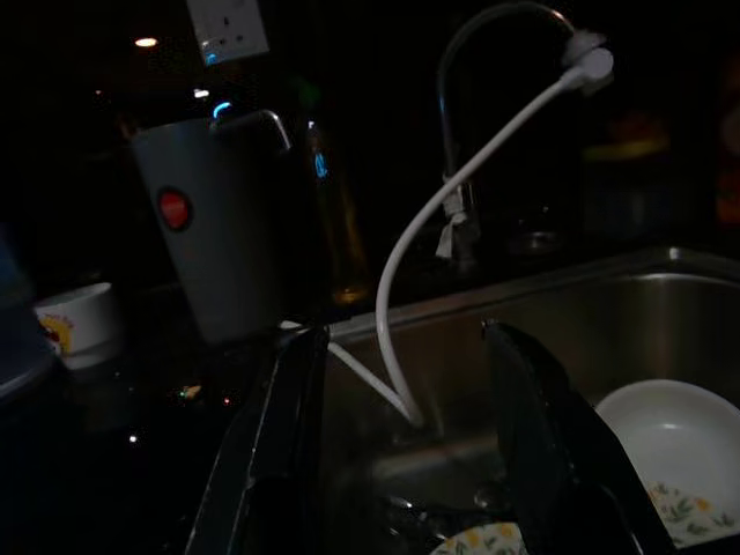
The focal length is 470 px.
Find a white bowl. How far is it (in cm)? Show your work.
Pixel: (676, 430)
Endpoints: (660, 482), (695, 387)
Apparent span = sqrt((695 - 660)^2 + (482 - 387)^2) = 101 px
Actual span ≈ 10.6 cm
Depth = focal length * actual span / apparent span = 470 * 10.6 / 101 = 49.3 cm
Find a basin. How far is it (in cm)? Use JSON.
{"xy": [653, 312], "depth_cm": 54.9}
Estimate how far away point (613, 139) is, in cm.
59.5
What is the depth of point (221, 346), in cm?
52.2
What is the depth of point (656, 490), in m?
0.436
